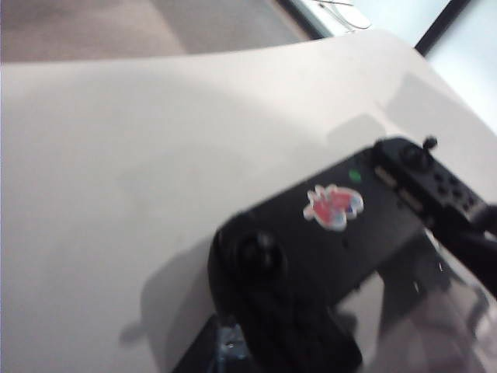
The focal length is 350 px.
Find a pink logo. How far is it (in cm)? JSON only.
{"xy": [333, 207], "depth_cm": 25.4}
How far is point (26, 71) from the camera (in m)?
0.266
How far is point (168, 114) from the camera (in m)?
0.290
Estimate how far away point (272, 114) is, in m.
0.333
